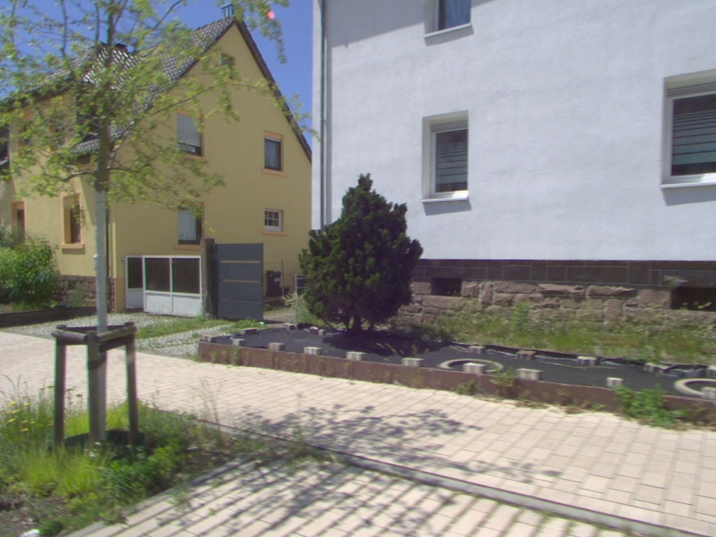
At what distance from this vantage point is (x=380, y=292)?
751 cm

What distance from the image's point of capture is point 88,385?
6885 millimetres

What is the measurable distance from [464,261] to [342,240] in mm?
2371

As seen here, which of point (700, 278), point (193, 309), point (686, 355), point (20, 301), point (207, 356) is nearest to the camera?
point (686, 355)

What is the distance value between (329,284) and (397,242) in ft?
3.99

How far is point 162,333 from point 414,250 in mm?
6255

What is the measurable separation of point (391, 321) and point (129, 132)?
5.22 m

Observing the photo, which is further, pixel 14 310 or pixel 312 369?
pixel 14 310

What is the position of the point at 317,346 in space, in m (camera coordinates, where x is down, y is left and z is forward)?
(1.15, 0.61, 8.05)

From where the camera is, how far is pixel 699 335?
21.3 feet

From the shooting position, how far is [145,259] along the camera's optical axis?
1494 cm

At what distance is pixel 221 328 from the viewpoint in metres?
11.8

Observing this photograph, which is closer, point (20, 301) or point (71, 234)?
point (20, 301)

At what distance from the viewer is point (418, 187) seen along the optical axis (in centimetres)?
932

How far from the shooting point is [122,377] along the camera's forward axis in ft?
23.8

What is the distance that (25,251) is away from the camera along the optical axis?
1739 centimetres

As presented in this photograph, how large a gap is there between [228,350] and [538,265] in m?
4.90

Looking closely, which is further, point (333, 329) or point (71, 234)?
point (71, 234)

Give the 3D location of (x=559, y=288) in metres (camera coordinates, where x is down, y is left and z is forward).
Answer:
(0.29, -3.09, 7.87)

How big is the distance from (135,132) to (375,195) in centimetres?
443

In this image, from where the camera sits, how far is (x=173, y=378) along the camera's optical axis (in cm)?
708

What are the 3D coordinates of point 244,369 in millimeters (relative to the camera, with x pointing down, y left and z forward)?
(1372, 1576, 7474)

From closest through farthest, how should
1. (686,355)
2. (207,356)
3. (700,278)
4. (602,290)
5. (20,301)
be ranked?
1. (686,355)
2. (700,278)
3. (602,290)
4. (207,356)
5. (20,301)
